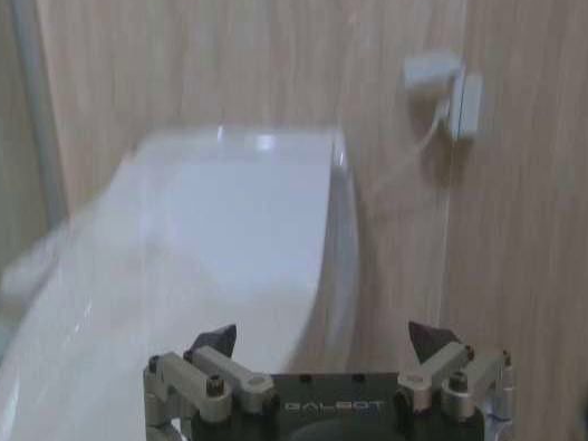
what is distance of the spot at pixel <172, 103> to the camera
85.4 cm.
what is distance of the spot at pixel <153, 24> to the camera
82.6 cm.
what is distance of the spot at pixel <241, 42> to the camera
80.5 cm.
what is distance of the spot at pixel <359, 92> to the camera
79.4 cm.
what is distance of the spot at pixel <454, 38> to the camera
74.4 cm.
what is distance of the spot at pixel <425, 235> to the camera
83.2 cm.
